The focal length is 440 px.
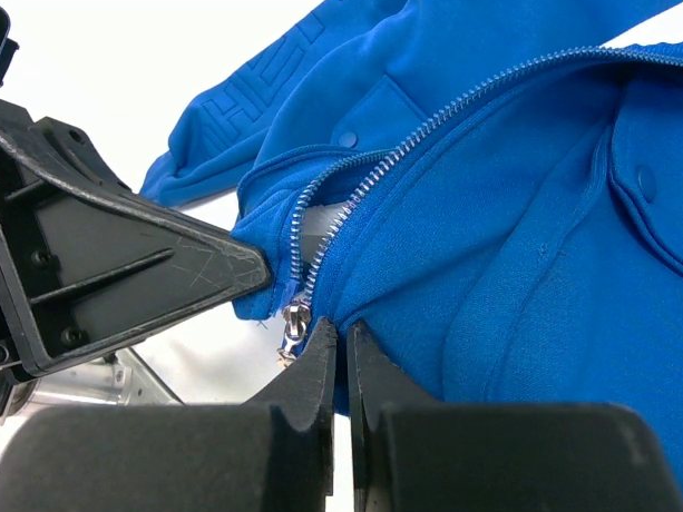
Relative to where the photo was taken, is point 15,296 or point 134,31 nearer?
point 15,296

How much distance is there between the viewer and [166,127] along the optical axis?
0.596 m

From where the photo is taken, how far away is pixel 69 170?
0.525 ft

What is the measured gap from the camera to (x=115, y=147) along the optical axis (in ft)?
2.160

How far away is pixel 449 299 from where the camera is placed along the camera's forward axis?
151 millimetres

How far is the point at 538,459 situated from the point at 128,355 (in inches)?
18.04

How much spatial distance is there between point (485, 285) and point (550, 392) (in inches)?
1.68

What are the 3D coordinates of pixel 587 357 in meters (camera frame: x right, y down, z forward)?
(0.088, 0.036, 0.153)

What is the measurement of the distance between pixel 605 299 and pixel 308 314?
0.111 metres

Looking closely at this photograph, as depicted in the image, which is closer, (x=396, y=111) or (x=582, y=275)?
(x=582, y=275)

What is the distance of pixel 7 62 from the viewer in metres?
0.194

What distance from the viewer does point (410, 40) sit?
310 millimetres

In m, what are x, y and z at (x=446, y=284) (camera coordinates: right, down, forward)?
(0.036, 0.010, 0.151)

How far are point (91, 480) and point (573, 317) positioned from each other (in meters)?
0.161

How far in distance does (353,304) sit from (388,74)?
0.765 ft

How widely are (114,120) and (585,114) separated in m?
0.713

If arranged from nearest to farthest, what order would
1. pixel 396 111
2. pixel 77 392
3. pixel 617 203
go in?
pixel 617 203 → pixel 396 111 → pixel 77 392

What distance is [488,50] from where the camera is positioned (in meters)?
0.288

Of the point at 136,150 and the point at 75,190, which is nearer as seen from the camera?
the point at 75,190

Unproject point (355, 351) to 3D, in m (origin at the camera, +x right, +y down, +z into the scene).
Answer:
(0.004, 0.024, 0.112)

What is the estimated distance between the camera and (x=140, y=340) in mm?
159

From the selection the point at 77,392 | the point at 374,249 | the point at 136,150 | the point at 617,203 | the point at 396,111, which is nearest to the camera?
the point at 374,249

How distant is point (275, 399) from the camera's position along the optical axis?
82 millimetres
